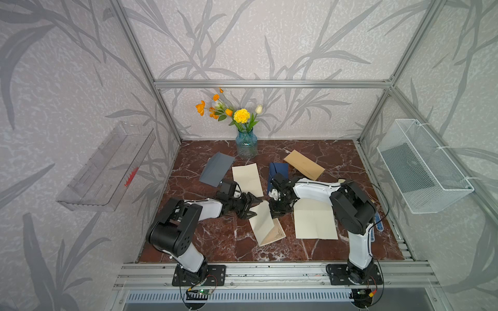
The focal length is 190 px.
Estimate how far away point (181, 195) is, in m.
0.981
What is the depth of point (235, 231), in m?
0.864
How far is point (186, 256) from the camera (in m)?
0.548
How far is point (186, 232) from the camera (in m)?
0.462
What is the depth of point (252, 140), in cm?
106.3
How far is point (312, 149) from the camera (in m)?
1.184
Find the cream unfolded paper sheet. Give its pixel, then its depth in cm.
(316, 223), 88.9 cm
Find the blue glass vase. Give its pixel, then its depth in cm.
(246, 142), 105.0 cm
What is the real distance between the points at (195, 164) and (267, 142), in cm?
46.0
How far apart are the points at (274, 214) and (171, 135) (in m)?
0.813
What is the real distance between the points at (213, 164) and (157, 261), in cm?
52.5
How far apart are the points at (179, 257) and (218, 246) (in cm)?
38.4
